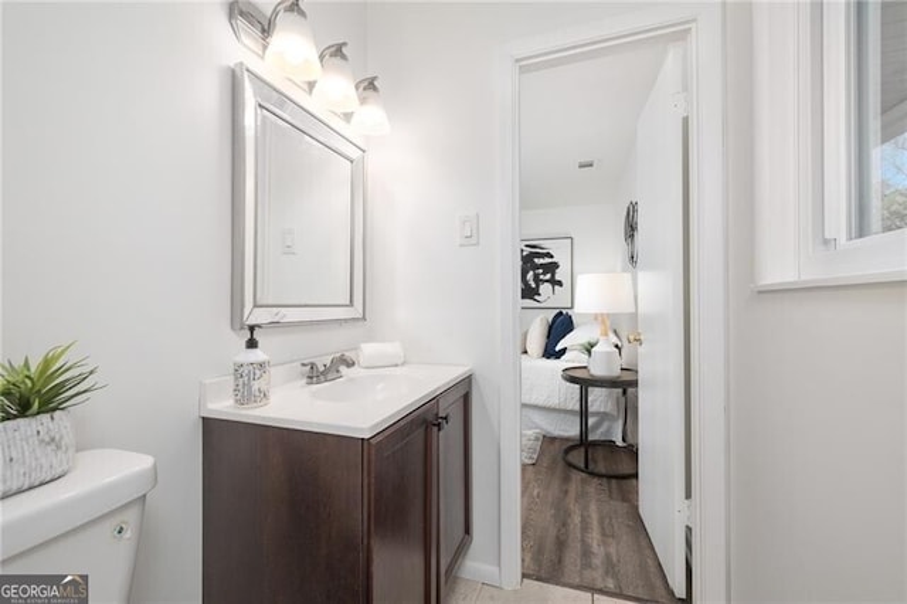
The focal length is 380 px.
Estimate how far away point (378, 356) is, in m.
1.531
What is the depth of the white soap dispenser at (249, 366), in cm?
95.9
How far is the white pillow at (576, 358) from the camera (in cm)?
310.7
